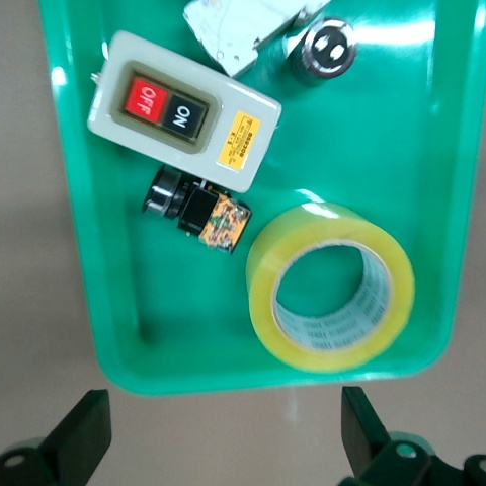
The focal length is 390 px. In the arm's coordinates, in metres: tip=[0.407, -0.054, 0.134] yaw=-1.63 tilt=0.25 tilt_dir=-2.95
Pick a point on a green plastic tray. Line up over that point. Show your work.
Green plastic tray: at (101, 295)
Spot straight below the gripper: (226, 270)
Gap right in the image ≈ -0.084 m
Gap up in the image ≈ -0.002 m
Image right, in the arm's axes = (cos(yaw), sin(yaw)) = (cos(-1.63), sin(-1.63)) = (-0.059, -0.998)
Image up, in the arm's axes = (-sin(yaw), cos(yaw)) = (0.998, -0.059)
Move = gap right · image right + gap up · image up = -0.084 · (-0.059, -0.998) + (-0.002) · (0.998, -0.059) = (0.003, 0.084) m
Goal = tip + move = (0.407, -0.054) + (0.003, 0.084) = (0.410, 0.030) m
Distance to move = √(0.003² + 0.084²) = 0.084 m
Lined up before moving (within 0.02 m)? 0.084 ≥ 0.02, so no
